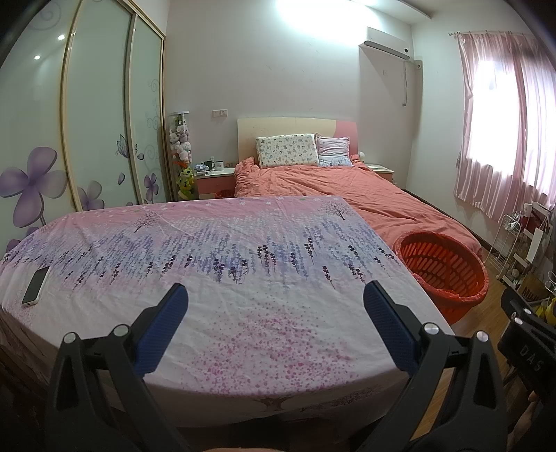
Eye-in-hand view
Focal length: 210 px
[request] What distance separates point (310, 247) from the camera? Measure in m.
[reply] 0.44 m
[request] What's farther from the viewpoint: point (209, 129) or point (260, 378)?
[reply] Point (209, 129)
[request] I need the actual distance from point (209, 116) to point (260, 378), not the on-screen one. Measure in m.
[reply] 2.50 m
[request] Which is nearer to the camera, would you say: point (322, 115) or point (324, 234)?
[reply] Point (324, 234)
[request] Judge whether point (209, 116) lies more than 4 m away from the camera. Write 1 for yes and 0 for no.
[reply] 0
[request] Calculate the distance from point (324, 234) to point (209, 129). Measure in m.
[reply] 2.22 m
